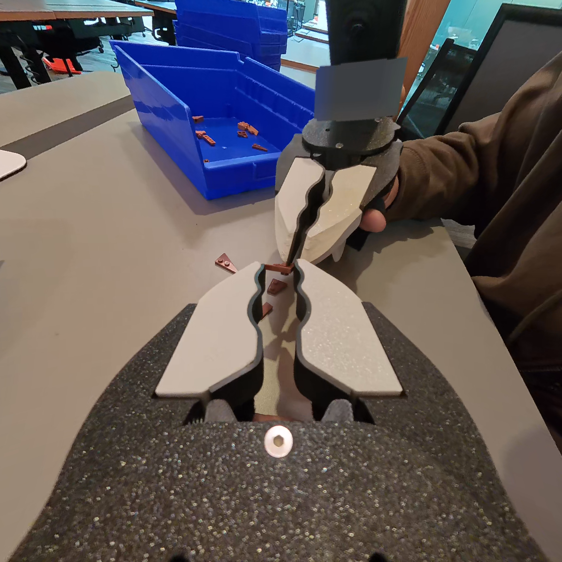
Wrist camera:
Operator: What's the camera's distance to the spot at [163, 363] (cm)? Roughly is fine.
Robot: 7 centimetres
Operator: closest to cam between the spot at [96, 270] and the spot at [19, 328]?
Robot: The spot at [19, 328]
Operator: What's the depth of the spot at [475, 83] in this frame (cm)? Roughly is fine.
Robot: 67 centimetres
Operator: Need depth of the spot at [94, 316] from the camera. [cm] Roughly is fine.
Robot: 18 centimetres
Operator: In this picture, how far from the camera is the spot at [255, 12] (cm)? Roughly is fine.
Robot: 64 centimetres
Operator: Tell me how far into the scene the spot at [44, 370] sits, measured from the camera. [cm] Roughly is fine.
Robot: 15 centimetres
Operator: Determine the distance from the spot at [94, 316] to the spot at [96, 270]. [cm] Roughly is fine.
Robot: 5 centimetres
